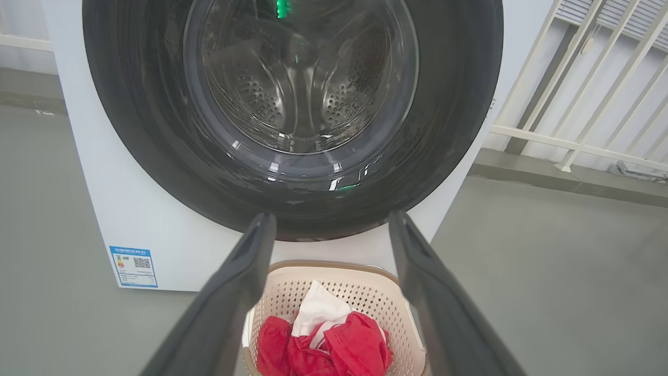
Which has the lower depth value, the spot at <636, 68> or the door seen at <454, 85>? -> The door seen at <454, 85>.
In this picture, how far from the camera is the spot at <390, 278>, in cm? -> 55.2 centimeters.
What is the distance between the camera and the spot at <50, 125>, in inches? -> 33.2 inches.
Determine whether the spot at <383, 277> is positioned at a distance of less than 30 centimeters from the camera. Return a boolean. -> False
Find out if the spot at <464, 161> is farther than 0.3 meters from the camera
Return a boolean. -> True
